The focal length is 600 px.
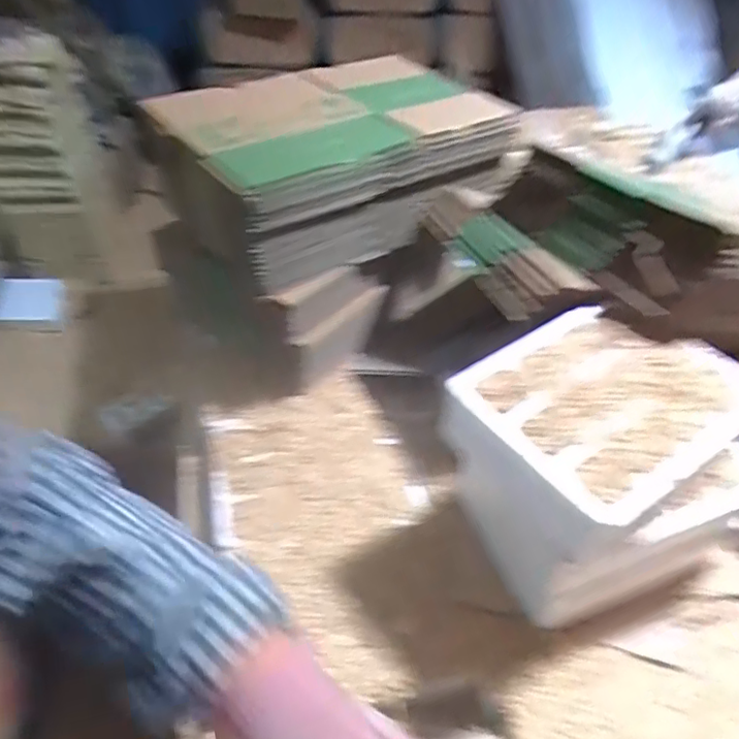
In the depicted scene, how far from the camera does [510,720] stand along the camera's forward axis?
0.551 meters

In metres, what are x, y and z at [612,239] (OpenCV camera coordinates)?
(0.254, -0.135, 0.627)

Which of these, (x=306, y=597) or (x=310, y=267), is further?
(x=310, y=267)

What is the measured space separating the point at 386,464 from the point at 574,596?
266 millimetres

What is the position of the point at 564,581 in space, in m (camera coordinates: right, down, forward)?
(0.176, 0.191, 0.542)

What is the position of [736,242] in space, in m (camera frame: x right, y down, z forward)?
(0.341, -0.119, 0.559)

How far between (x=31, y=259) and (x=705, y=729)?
1.946 m

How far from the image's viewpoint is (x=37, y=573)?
315 millimetres

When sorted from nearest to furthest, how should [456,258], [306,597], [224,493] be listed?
1. [306,597]
2. [224,493]
3. [456,258]

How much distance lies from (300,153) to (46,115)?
42.83 inches

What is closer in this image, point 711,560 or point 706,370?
point 706,370

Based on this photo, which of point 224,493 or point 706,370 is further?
point 224,493

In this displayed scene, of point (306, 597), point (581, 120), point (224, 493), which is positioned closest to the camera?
point (306, 597)

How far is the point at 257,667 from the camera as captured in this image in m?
0.297

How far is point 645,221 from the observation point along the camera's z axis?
61.2cm

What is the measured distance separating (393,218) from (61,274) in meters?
1.625

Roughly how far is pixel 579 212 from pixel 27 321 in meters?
1.725

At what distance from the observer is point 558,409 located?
530 mm

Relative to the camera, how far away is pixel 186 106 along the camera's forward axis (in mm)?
785

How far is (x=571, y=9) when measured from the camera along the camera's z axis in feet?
7.601

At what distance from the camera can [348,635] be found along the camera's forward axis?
594mm

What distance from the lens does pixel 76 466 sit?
0.344m

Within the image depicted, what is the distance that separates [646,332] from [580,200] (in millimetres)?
160
